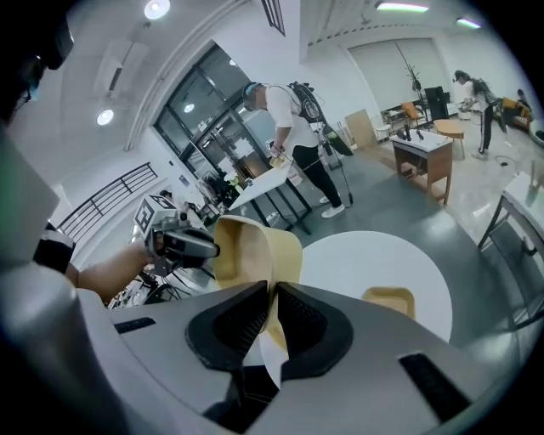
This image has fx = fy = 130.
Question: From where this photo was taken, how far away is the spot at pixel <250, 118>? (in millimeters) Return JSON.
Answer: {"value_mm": 2877}

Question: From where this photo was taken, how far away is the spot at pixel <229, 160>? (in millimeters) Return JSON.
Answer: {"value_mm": 3619}

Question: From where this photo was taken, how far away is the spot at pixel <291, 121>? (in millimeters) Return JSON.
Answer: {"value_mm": 863}

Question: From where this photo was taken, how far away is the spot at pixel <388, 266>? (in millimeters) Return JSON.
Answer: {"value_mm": 253}

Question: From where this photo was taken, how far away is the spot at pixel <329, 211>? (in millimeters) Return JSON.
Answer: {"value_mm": 1463}

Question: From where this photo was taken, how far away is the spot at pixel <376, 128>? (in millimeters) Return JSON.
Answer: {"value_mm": 2229}

